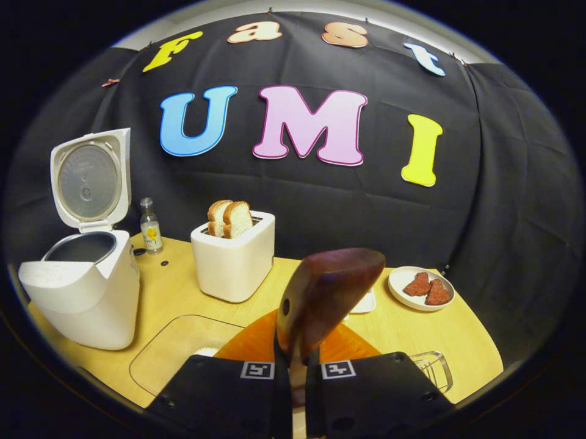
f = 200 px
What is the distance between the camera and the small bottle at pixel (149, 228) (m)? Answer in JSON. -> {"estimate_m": 0.463}
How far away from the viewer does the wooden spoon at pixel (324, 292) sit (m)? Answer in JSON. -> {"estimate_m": 0.059}
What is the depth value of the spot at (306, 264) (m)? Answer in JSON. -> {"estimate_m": 0.068}
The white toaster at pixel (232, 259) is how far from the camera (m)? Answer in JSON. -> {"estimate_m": 0.322}
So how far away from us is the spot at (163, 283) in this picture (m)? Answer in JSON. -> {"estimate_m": 0.376}
